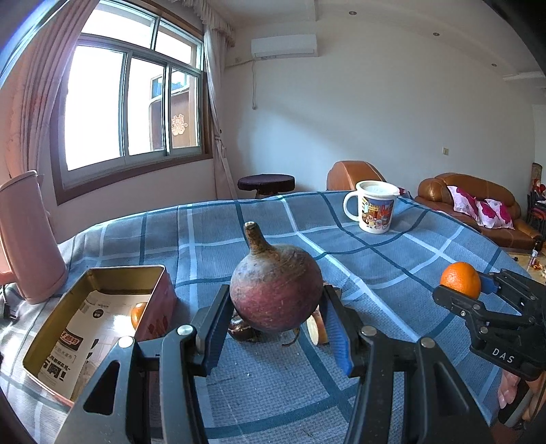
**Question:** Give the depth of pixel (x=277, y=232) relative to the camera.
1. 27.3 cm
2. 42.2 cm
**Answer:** 2

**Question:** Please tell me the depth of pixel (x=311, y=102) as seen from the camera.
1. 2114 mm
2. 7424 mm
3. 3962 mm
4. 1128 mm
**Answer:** 1

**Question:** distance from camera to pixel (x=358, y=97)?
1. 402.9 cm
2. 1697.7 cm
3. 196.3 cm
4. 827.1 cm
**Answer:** 3

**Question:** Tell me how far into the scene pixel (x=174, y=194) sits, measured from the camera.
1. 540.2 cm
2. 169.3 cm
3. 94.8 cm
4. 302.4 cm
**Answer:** 2

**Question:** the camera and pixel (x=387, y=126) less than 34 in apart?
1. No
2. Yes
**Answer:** 1

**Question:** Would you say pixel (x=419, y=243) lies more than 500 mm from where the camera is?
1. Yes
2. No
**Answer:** 2

